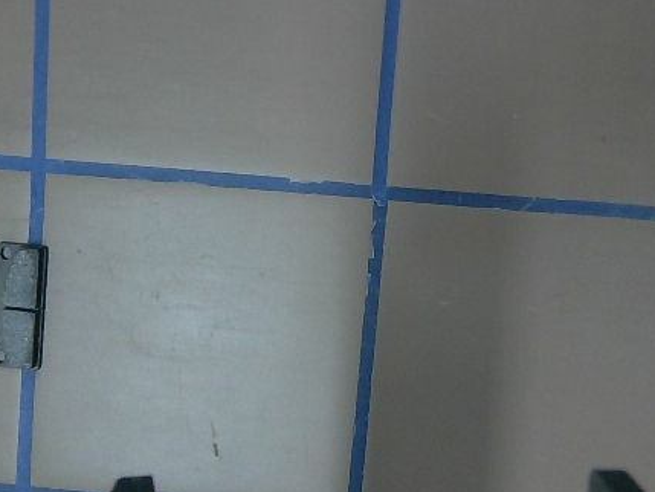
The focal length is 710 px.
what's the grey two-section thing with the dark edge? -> It looks like a brake pad.
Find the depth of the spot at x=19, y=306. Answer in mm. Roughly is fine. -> 494
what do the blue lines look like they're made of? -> They look like strips of adhesive tape, torn in a few spots.
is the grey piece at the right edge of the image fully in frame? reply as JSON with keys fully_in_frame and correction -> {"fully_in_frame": false, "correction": "the grey piece is at the left edge, not the right"}
